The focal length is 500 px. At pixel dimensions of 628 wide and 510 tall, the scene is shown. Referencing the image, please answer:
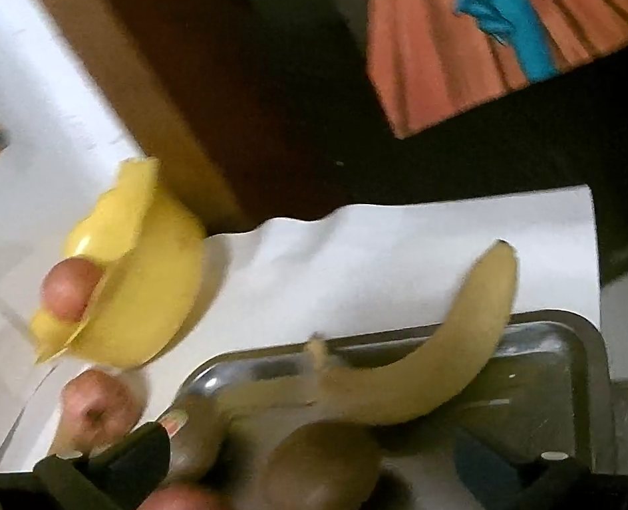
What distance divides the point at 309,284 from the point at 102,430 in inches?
8.37

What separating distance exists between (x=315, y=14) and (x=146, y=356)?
1.649ft

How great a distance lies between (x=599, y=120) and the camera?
795 millimetres

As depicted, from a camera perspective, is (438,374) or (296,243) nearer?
(438,374)

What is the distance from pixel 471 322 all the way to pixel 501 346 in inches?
1.31

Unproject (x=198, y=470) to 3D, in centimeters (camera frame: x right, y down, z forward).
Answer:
(-7.3, 13.4, 28.6)

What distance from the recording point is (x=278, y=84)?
677mm

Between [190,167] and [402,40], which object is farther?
[402,40]

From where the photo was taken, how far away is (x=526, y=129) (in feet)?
2.572

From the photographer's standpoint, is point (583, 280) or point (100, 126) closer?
point (583, 280)

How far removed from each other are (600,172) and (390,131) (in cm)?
45.9

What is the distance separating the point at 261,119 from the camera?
2.061 ft

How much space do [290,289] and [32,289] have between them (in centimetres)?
28.4

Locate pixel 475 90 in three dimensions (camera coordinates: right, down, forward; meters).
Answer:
(0.253, -0.266, 0.732)

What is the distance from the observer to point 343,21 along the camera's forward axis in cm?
64.8

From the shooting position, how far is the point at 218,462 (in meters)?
0.315

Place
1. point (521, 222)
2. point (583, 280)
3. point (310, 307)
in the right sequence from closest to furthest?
1. point (583, 280)
2. point (521, 222)
3. point (310, 307)

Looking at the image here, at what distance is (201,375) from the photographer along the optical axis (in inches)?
14.82

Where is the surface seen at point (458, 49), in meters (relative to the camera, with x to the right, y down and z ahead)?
(0.218, -0.318, 0.693)

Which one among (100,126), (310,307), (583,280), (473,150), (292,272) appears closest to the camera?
(583,280)

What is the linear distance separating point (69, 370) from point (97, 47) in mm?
351

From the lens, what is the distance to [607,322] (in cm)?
96.4

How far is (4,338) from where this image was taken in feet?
1.413
